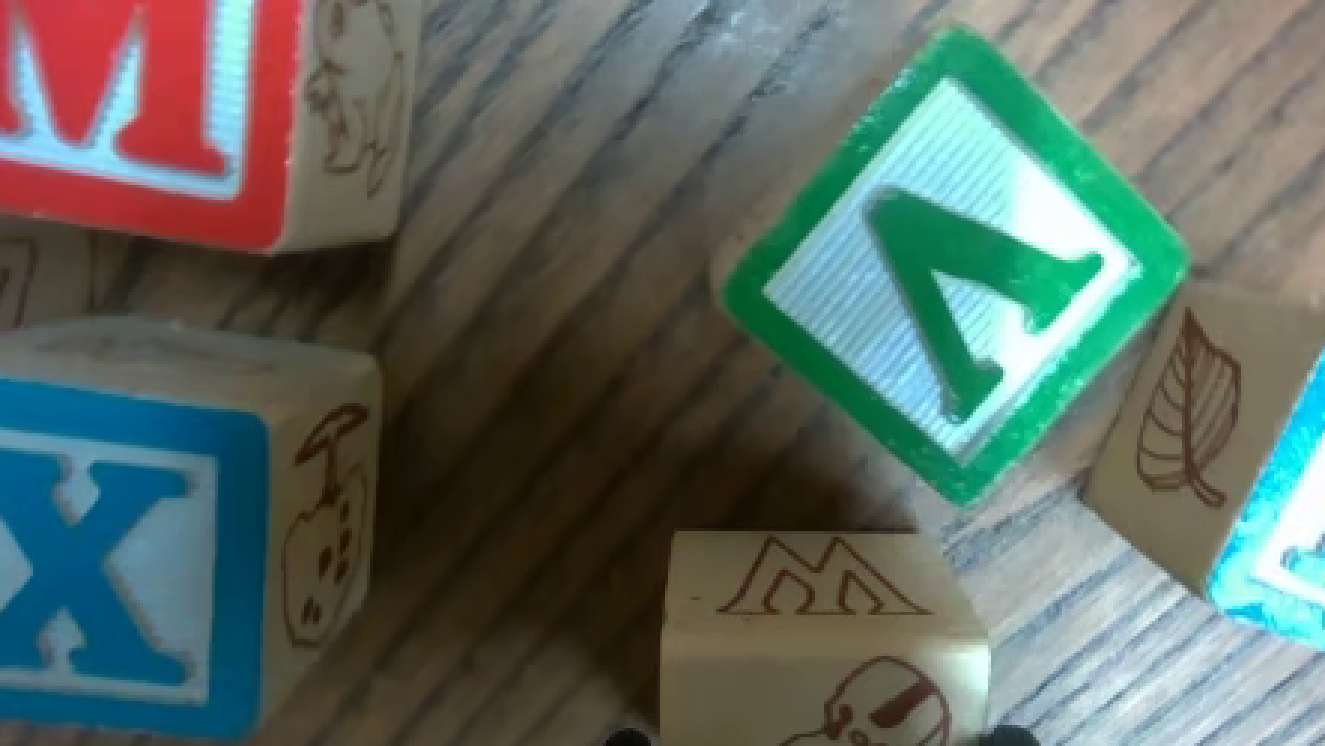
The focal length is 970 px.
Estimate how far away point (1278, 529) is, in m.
0.088
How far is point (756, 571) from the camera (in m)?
0.102
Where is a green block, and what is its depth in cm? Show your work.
Position in the image: (959, 273)
Edges: (837, 400), (1080, 137)
Apparent size = sqrt((1080 - 837)^2 + (400 - 137)^2) = 358 px
Physical size ≈ 2.9 cm
Depth = focal length * physical size / apparent size = 970 * 2.9 / 358 = 7.9 cm
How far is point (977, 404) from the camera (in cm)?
8.2
